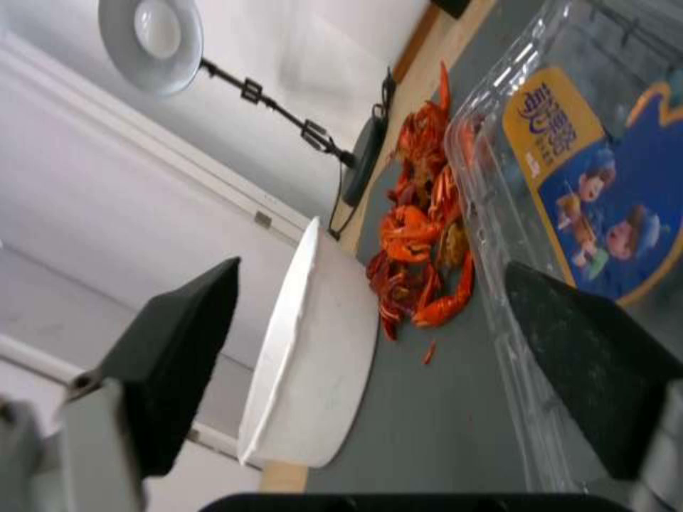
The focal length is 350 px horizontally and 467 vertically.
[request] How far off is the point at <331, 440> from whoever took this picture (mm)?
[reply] About 359 millimeters.
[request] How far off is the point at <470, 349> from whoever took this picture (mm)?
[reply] About 225 millimeters.
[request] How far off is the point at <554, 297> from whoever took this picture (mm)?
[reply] About 98 millimeters.
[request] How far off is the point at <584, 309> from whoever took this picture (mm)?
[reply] About 89 millimeters.
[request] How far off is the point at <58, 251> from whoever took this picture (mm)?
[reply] About 969 millimeters.
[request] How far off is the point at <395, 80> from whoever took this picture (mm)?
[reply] About 679 millimeters.
